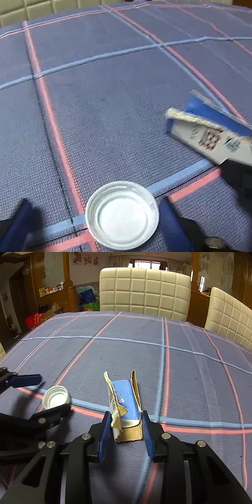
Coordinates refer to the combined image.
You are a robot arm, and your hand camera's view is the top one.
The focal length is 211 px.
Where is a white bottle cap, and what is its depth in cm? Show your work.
Position in the image: (123, 219)
Opposite edges: (91, 234), (153, 196)
Size in the image = √((153 − 91)² + (234 − 196)²) = 73 px
Actual size ≈ 4.1 cm
Depth = focal length × actual size ÷ size in the image = 211 × 4.1 ÷ 73 = 11.9 cm
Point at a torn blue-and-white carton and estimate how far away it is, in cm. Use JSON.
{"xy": [215, 136], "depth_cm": 12.2}
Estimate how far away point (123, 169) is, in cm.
13.9
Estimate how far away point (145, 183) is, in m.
0.132
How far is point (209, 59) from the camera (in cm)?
21.8
